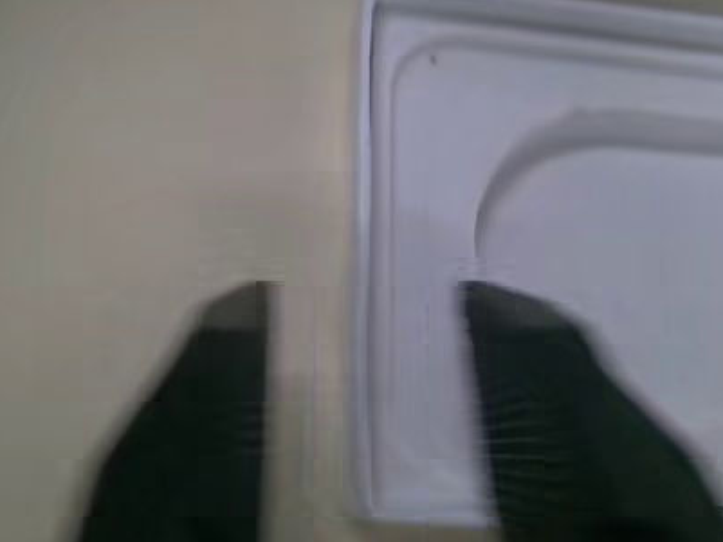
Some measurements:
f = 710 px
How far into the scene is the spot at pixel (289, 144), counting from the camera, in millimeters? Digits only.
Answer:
123
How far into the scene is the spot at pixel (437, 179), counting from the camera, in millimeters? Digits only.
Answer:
122
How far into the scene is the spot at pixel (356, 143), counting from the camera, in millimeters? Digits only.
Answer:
123
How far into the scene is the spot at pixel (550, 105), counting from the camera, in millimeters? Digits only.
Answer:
133
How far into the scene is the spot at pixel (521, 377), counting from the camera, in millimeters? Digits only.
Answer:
78
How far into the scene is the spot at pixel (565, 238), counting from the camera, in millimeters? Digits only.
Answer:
129
